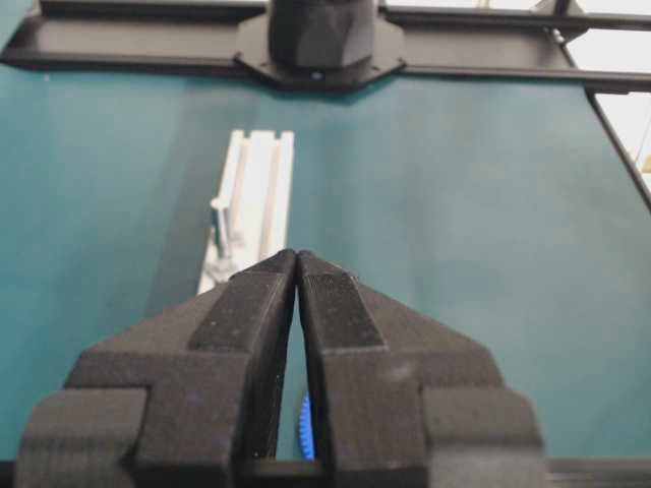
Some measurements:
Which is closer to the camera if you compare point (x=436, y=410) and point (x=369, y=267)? point (x=436, y=410)
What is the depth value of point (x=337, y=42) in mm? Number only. 658
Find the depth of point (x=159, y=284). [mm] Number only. 480
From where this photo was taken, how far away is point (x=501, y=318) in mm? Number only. 463
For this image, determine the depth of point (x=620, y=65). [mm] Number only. 749
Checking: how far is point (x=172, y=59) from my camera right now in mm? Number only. 714
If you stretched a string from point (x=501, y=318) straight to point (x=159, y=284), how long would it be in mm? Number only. 251
